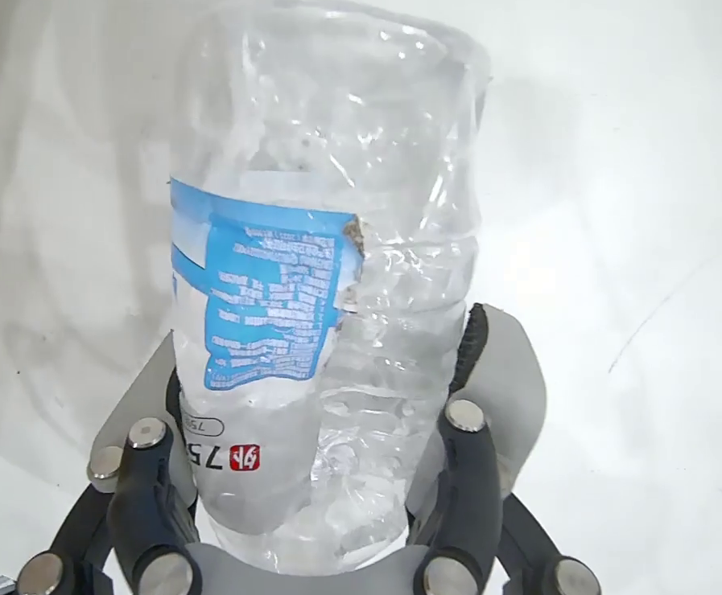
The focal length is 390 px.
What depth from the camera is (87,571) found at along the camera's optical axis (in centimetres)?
6.7

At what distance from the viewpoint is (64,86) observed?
11.4cm

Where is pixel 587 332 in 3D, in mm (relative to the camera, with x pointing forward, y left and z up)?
(133, -75, -12)

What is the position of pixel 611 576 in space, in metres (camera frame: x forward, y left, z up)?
(0.169, -0.113, -0.126)

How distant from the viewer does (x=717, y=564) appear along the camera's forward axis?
16.5 cm

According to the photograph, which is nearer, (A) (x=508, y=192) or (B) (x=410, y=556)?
(B) (x=410, y=556)

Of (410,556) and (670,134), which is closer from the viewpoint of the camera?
(410,556)

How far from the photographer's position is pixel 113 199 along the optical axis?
0.412 feet

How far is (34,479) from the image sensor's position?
0.563ft

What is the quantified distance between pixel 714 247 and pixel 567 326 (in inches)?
1.94

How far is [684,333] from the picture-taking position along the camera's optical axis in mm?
132

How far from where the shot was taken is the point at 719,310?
12.9 cm

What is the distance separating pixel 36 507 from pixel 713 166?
0.32 meters

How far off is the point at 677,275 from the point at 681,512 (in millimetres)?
105

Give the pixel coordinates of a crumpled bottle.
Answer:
[325, 244]

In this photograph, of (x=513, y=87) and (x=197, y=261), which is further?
(x=513, y=87)

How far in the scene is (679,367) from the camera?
13.6 centimetres

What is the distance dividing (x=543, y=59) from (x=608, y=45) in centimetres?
1.7
